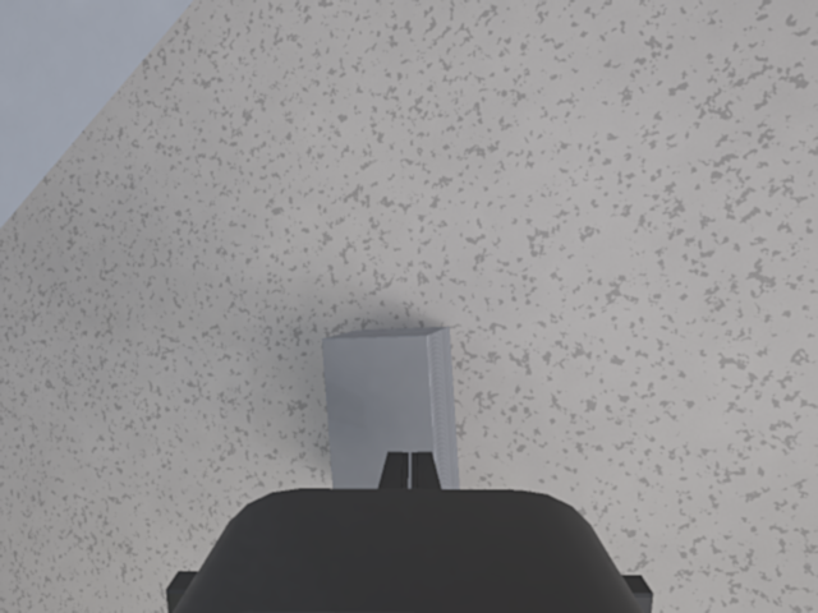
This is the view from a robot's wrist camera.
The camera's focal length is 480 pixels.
Side offset from my fingertips to the block at (389, 402) (millimeters)? Roughly is fine. Use signs: + is right.
=> -7
Side offset from my fingertips to the spot at pixel (814, 96) (millimeters)? Roughly is fine. Count right as positive.
=> +129
Side offset from my fingertips to the spot at pixel (762, 313) (millimeters)? Roughly is fine. Positive means right.
=> +118
Side offset from my fingertips to the spot at pixel (629, 378) (millimeters)? Roughly is fine. Count right as positive.
=> +80
What's the range from the camera to the block at (389, 402) (millimeters)? Roughly is fine.
=> 171
